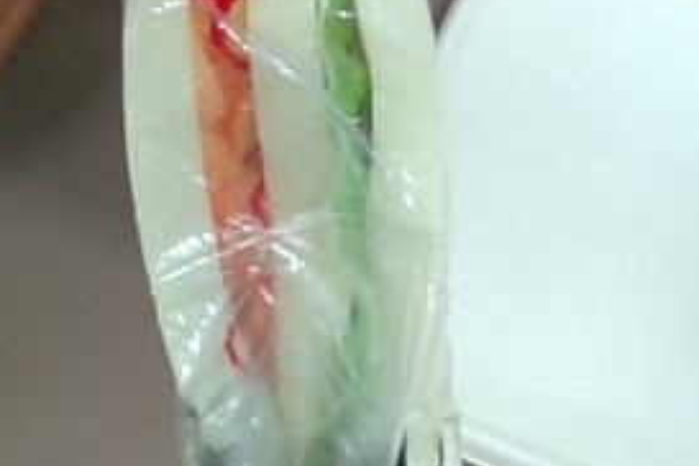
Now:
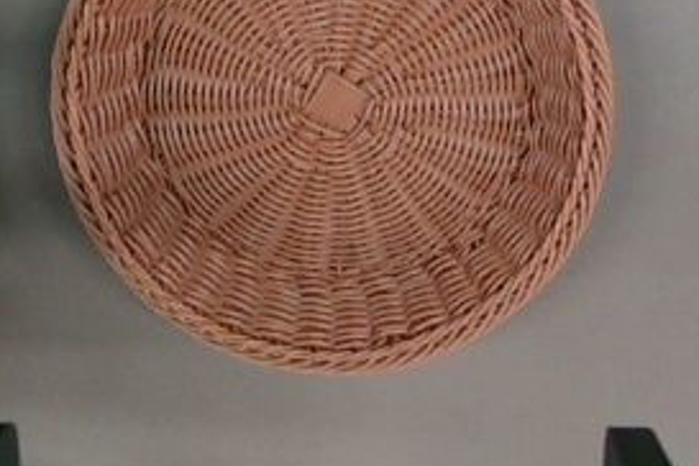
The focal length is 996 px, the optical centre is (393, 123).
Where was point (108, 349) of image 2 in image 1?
out of view
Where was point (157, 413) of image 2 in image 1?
out of view
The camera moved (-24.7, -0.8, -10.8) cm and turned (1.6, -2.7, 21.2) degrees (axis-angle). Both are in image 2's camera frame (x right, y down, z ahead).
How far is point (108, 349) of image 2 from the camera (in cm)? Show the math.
Same point in image 1: out of view, so can't triangulate
Estimated depth ≈ 61.3 cm
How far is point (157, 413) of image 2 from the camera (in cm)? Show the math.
Same point in image 1: out of view, so can't triangulate
Estimated depth ≈ 62.6 cm
